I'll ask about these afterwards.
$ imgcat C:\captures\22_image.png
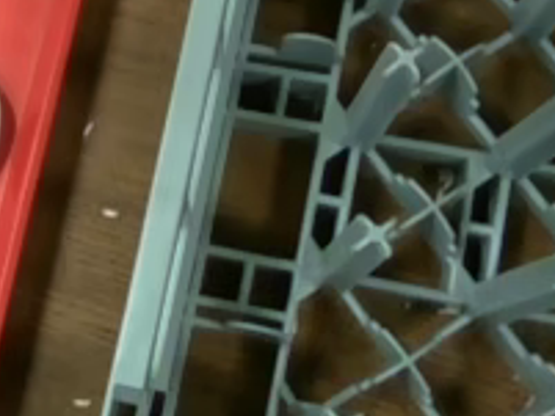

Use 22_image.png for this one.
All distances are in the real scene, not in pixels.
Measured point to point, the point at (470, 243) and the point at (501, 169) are 2.8cm apart.
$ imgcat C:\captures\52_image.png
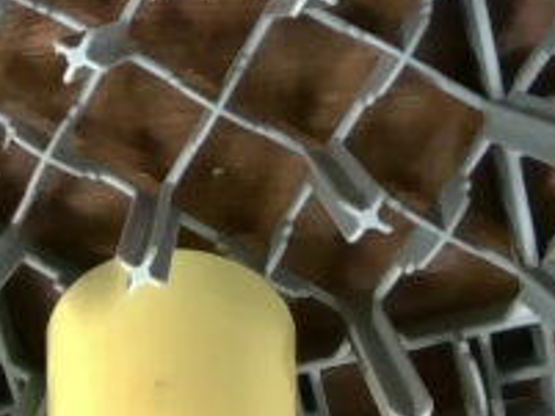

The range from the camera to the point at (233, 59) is 28.6cm.
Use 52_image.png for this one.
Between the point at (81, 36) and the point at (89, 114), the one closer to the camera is the point at (81, 36).
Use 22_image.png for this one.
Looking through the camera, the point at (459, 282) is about 33.4cm away.
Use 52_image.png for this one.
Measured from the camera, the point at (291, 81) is 29.1cm away.
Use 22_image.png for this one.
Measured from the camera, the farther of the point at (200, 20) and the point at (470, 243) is the point at (470, 243).
